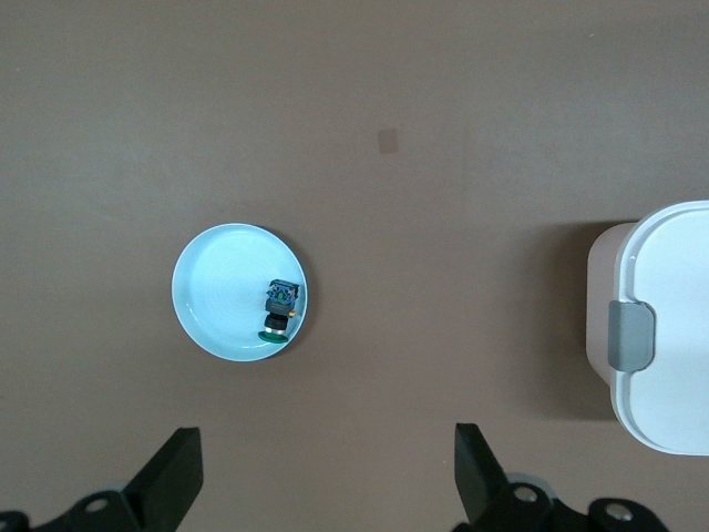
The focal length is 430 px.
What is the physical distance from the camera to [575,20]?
1.621 feet

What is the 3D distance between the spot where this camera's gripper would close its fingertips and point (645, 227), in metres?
0.354

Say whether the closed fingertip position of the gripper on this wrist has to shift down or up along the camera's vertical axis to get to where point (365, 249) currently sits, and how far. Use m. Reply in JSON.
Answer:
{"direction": "up", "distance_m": 0.089}

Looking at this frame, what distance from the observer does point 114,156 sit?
0.576 m

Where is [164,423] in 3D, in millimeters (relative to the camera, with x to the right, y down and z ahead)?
(-282, 223, 622)

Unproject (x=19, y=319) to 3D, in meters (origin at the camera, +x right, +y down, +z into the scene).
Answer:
(-0.498, 0.072, 0.626)

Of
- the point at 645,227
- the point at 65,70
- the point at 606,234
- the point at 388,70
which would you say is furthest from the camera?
the point at 65,70

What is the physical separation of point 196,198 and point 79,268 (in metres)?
0.205

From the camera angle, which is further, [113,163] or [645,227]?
[113,163]

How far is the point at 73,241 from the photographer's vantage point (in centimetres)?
60.0

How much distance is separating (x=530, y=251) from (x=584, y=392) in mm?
198

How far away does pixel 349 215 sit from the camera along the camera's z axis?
0.552 m

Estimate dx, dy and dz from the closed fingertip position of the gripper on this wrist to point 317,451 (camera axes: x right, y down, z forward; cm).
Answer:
(-4.7, 19.1, 43.6)

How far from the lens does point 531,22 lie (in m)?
0.500

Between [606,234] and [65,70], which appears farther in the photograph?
[65,70]

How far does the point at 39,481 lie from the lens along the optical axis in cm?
65.7

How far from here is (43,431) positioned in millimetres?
646

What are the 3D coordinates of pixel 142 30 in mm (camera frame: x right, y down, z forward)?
(-279, -311, 550)

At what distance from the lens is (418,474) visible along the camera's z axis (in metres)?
0.588

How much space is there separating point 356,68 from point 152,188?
1.026 ft

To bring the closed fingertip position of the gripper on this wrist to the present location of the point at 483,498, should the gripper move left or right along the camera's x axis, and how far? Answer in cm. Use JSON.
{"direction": "right", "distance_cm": 4.4}

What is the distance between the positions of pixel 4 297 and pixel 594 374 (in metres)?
0.828

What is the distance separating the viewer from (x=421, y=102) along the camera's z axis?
0.524 meters

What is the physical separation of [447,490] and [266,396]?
0.281 m

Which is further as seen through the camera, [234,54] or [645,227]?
[234,54]

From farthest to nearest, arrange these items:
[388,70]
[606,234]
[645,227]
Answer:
[388,70] > [606,234] > [645,227]

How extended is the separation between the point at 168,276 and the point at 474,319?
0.417 metres
